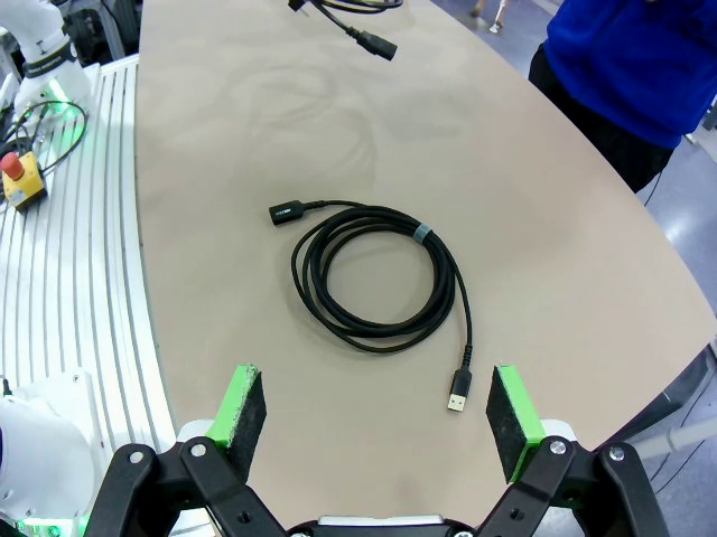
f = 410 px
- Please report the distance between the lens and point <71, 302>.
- Approximately 48.4 cm
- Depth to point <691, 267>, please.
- Approximately 156.1 cm
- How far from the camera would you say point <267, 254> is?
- Approximately 37.5 cm
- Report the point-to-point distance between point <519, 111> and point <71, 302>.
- Approximately 70.8 cm
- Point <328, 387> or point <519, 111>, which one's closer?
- Point <328, 387>
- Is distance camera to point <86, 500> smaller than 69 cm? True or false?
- True
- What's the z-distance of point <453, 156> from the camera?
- Approximately 46.3 cm
